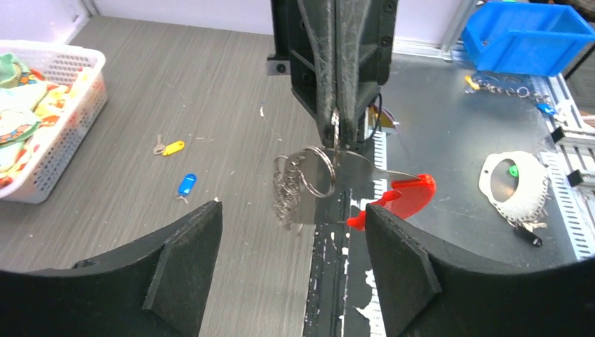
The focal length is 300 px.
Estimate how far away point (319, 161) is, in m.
0.131
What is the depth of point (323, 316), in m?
0.472
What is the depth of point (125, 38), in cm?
81.3
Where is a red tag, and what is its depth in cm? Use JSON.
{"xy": [410, 196], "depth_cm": 16.2}
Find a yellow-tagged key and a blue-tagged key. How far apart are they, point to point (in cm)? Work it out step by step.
Yellow-tagged key: at (174, 147), depth ≈ 62.7 cm
Blue-tagged key: at (184, 189), depth ≈ 57.6 cm
Difference in the image plane ≈ 9.3 cm
Depth difference = 62.7 - 57.6 = 5.1 cm
Straight-line distance = sqrt(difference in the image plane^2 + depth difference^2) = sqrt(9.3^2 + 5.1^2) = 10.6 cm
